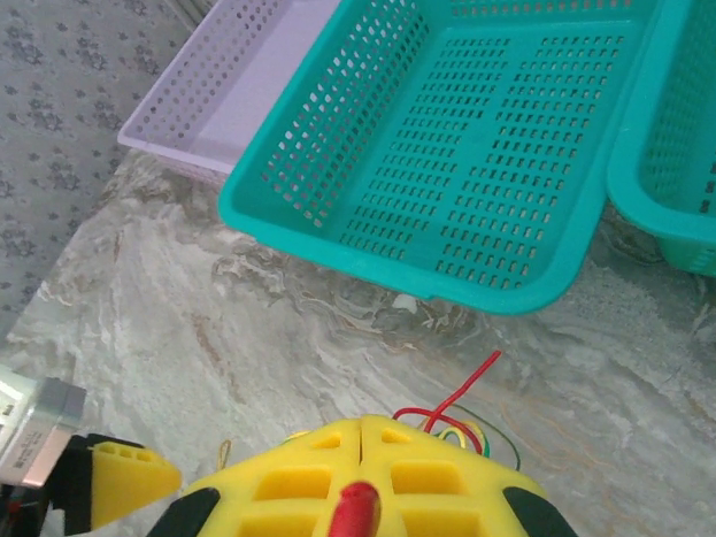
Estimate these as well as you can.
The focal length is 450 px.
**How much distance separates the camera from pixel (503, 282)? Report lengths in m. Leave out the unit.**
0.330

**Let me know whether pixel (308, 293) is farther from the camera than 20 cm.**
yes

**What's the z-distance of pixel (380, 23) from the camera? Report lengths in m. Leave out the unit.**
0.422

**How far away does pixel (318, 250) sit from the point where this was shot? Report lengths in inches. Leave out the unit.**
11.1

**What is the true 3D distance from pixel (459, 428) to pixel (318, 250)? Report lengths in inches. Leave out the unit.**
5.9

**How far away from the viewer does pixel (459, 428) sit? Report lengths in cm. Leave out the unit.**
29.7

